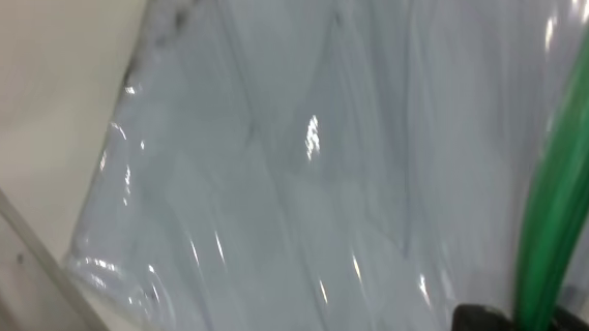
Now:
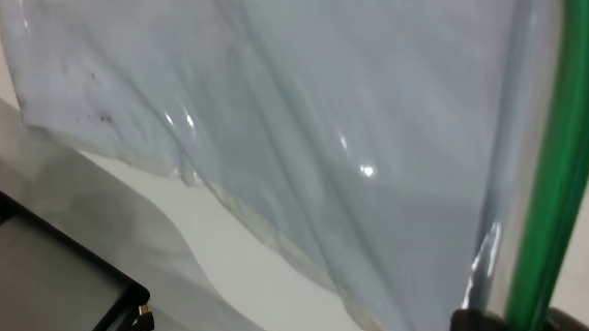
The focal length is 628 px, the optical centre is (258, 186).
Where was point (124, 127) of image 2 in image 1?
out of view
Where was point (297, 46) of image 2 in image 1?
[346, 320]
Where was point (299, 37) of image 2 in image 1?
[350, 314]
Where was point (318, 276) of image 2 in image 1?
out of view
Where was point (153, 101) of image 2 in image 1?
[208, 329]
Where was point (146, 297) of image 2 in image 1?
out of view
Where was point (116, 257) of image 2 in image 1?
out of view
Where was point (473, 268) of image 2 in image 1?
out of view
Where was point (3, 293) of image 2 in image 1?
out of view
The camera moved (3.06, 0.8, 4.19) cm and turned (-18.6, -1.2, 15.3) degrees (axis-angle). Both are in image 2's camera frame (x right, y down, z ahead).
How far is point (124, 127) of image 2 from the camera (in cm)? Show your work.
In image 1: out of view, so can't triangulate
Depth by eye ≈ 26.3 cm
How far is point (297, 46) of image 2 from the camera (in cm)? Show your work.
In image 1: (346, 320)
Lens distortion: small
With the camera's turn undone = (346, 320) rotated by (18.6, 1.2, -15.3) degrees = (363, 87)
Parallax in x = 363 - 297 = 66 px
Pixels from centre = 363 - 258 = 105 px
Depth = (focal length · move right - pixels from centre · move ahead) / parallax = (628 · 3.06 - 105 · 4.19) / 66 = (1921.68 - 439.95) / 66 = 1481.73 / 66 = 22.5 cm
